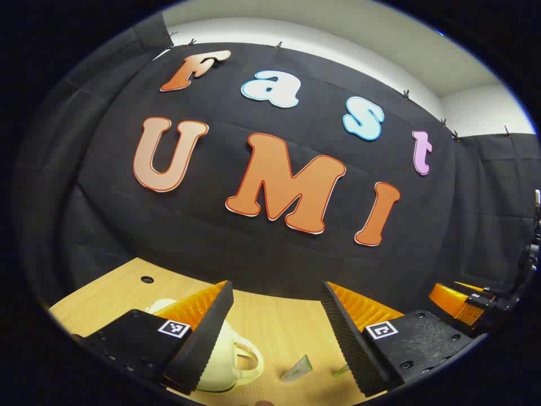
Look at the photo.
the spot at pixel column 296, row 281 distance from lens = 71 centimetres.
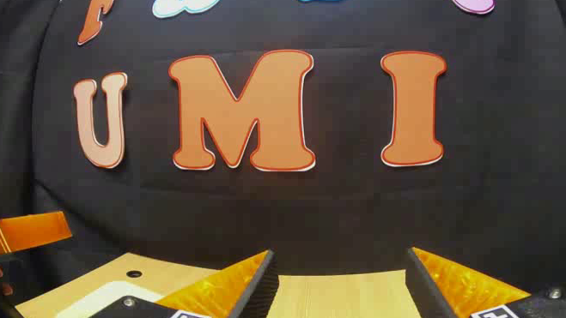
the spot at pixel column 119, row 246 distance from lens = 79 centimetres.
